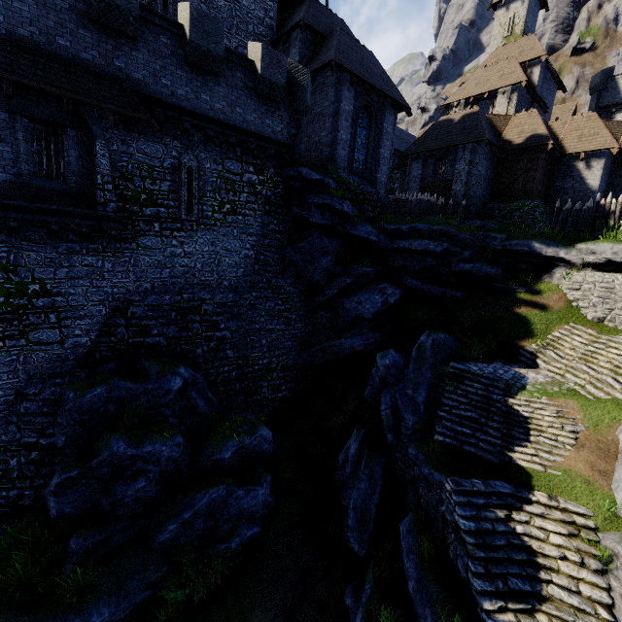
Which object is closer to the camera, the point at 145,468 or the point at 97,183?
the point at 145,468

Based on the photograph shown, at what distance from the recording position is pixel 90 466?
9.97 metres

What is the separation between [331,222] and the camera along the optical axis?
17.0 meters

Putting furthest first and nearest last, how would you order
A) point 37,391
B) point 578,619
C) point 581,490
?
point 37,391 > point 581,490 > point 578,619

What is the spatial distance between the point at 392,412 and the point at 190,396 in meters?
8.70

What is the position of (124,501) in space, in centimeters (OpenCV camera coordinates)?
(-608, 624, 1016)

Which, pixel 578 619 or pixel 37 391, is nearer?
pixel 578 619

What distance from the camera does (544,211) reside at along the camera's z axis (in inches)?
889

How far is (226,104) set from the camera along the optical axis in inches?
520

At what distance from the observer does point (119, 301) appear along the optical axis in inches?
492

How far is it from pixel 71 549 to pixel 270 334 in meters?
10.8

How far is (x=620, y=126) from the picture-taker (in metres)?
23.9

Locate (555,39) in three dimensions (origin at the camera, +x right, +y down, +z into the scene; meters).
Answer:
(54.57, -60.65, 69.44)

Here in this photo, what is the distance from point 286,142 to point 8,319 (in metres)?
13.3

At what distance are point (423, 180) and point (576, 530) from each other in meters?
24.1

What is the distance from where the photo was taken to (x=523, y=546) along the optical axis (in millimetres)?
8914

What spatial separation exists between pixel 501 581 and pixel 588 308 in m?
14.4

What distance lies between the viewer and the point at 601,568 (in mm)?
8227

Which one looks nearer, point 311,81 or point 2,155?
point 2,155

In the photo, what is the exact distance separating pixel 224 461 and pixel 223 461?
38 millimetres

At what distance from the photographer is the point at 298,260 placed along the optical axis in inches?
672

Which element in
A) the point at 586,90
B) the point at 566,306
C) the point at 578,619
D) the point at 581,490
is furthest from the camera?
the point at 586,90

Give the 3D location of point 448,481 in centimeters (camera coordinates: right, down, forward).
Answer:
(439, 544, 992)
